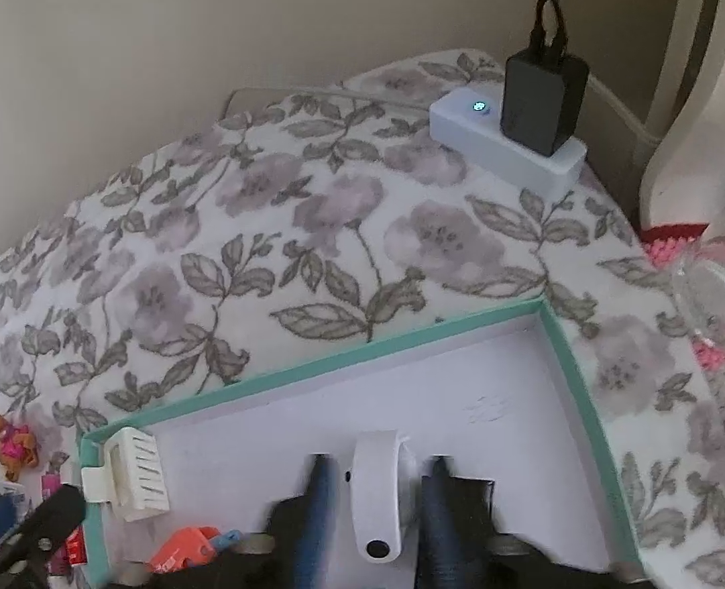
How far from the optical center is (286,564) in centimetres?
6.7

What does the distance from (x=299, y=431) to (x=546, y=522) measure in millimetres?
141

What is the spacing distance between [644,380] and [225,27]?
1.530ft

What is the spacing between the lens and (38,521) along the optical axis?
4.18 inches

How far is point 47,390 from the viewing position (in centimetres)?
27.4

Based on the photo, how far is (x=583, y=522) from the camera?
0.533 feet

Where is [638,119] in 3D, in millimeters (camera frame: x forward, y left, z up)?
(284, -238, 167)

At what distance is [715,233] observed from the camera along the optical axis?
0.21 meters

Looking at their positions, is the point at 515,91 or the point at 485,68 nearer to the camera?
the point at 515,91

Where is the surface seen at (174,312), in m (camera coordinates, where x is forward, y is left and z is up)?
(0.279, 0.137, -0.009)

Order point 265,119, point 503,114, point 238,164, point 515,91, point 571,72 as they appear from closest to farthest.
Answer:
1. point 571,72
2. point 515,91
3. point 503,114
4. point 238,164
5. point 265,119

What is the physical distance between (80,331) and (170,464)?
164 mm

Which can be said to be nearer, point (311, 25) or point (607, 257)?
point (607, 257)

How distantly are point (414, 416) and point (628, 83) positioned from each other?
353mm

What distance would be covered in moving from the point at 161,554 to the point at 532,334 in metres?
0.24

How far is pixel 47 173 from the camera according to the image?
38.7 cm

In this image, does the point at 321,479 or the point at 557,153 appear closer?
the point at 321,479

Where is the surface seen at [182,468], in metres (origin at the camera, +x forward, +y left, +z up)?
(0.217, 0.111, -0.102)

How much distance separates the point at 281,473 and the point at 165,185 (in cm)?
29.6

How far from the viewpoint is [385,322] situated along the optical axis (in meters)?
0.24

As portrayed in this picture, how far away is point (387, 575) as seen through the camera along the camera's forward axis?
0.17m

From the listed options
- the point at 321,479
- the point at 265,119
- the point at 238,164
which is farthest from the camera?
the point at 265,119

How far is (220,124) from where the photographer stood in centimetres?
39.1
